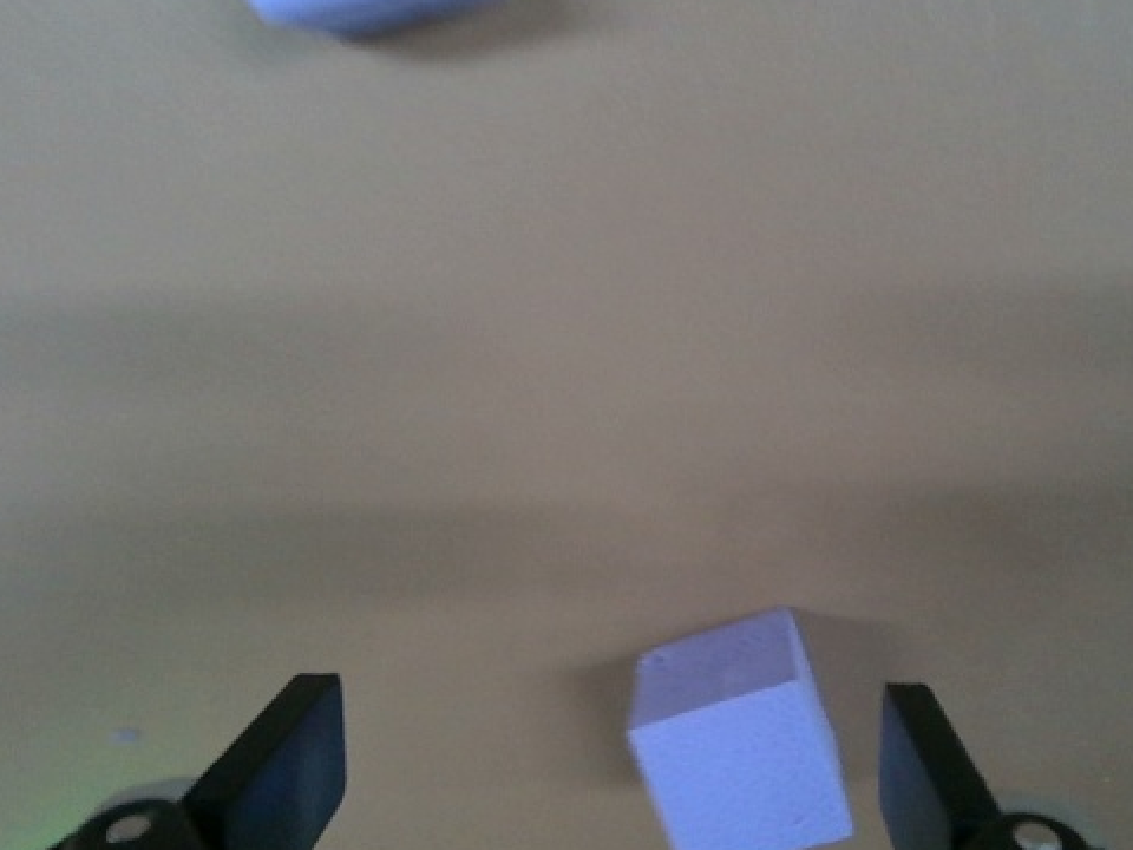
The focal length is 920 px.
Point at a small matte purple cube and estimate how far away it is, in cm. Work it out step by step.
Position in the image: (728, 730)
Edges: (646, 777), (825, 718)
Span in pixels = √((825 - 646)² + (777 - 718)²) = 188 px
Physical span ≈ 6.2 cm
Depth = focal length · physical span / span in pixels = 920 · 6.2 / 188 = 30.3 cm
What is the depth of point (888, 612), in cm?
35.2
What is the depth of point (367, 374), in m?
0.325
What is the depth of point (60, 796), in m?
0.375
